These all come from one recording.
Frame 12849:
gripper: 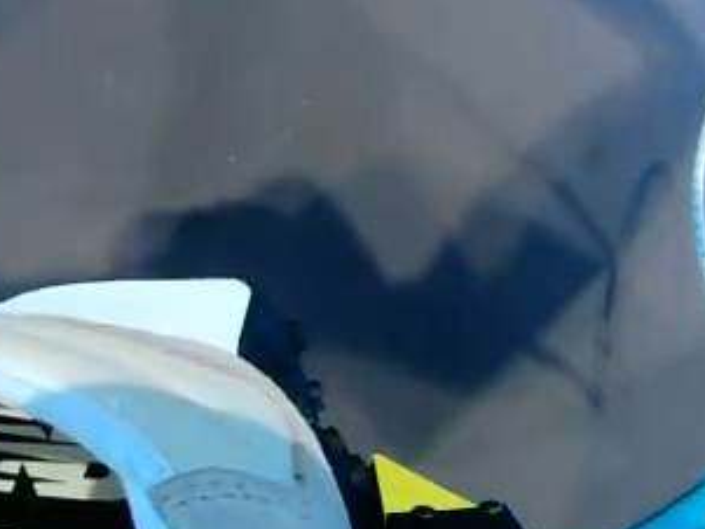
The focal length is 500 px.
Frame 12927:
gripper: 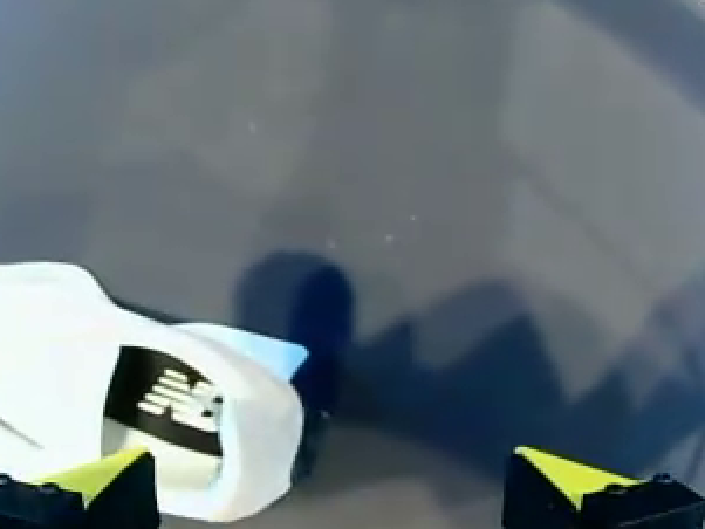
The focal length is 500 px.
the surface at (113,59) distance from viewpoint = 0.309 m
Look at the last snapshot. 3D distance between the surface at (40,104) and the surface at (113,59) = 0.066 m
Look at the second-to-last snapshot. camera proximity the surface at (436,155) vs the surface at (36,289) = The surface at (36,289)
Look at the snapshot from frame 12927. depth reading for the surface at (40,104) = 0.304 m
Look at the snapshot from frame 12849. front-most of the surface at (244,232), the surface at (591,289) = The surface at (244,232)
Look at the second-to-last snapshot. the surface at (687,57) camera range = 0.362 m
